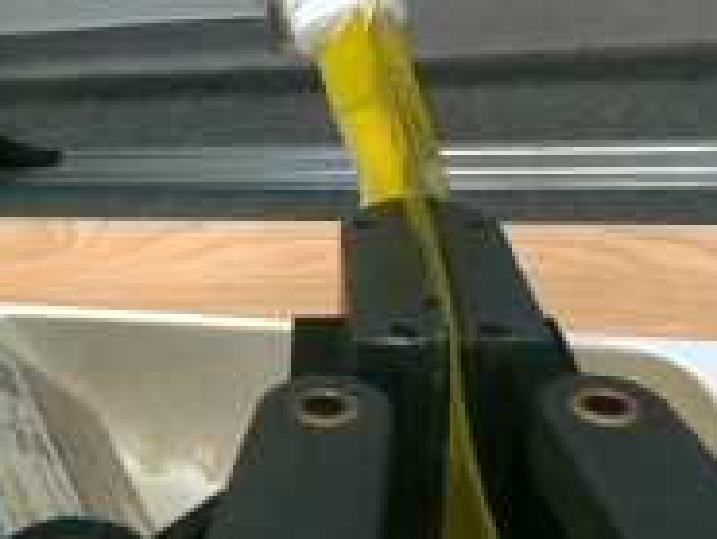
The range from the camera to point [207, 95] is 147 cm.
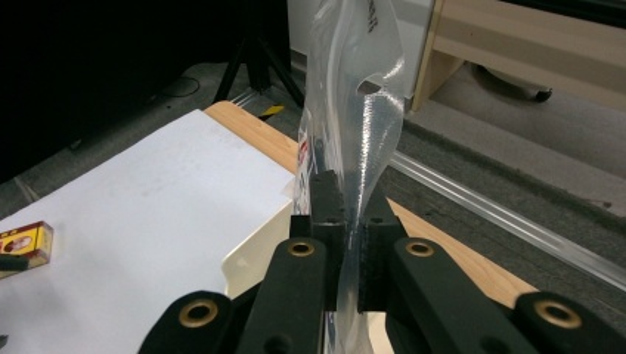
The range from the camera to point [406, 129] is 146 cm.
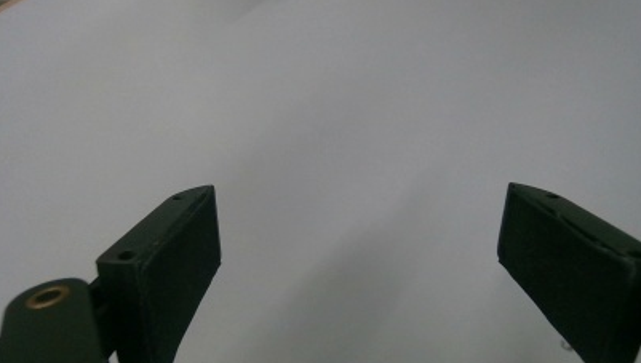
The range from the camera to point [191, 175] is 18 cm.
